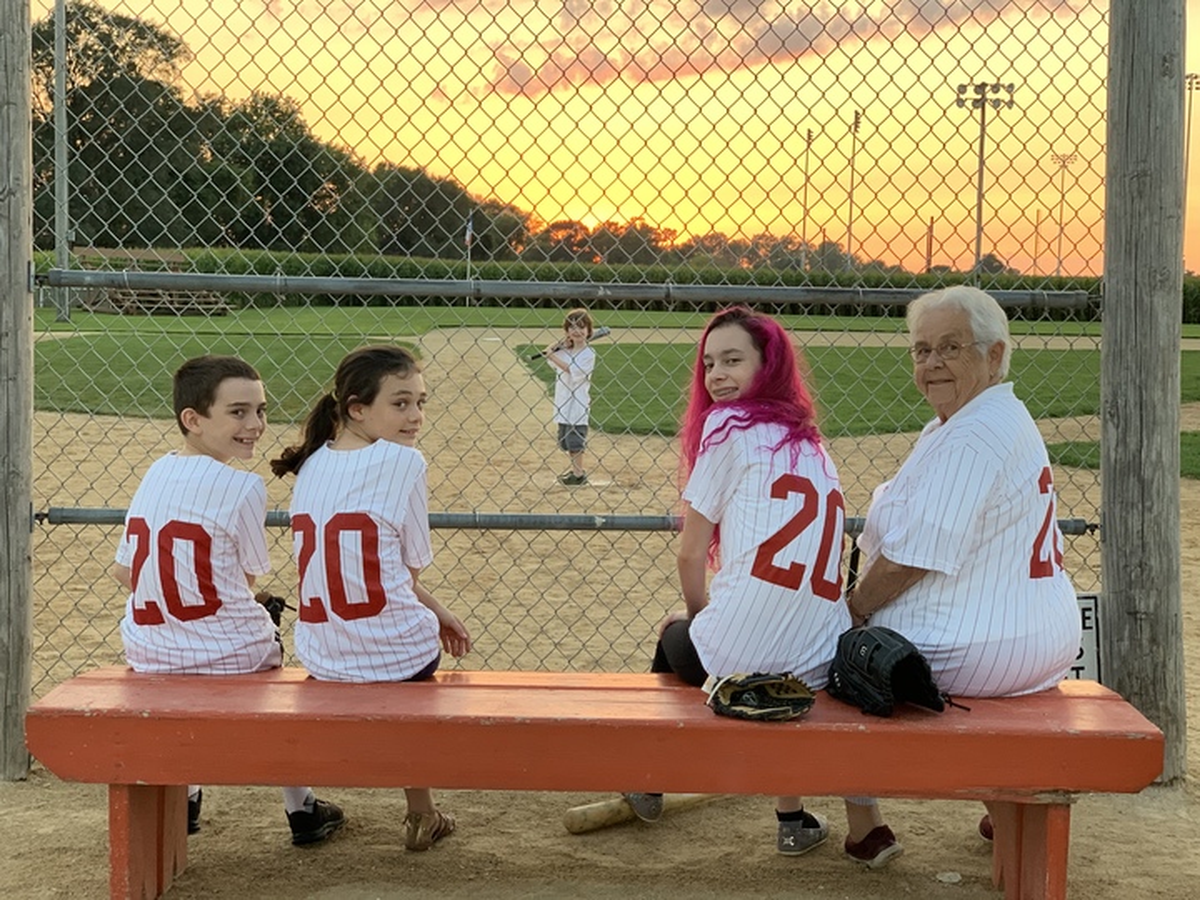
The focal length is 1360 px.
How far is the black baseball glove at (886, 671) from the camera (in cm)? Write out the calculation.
Edges: (826, 690), (939, 690)
Actual size ≈ 26.7 cm
Size in pixels = 939 - 826 = 113 px
Depth = focal length × actual size / size in pixels = 1360 × 26.7 / 113 = 321.3 cm
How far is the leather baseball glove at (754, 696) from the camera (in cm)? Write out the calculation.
Edges: (708, 696), (815, 696)
Actual size ≈ 25.1 cm
Size in pixels = 815 - 708 = 107 px
Depth = focal length × actual size / size in pixels = 1360 × 25.1 / 107 = 319.0 cm
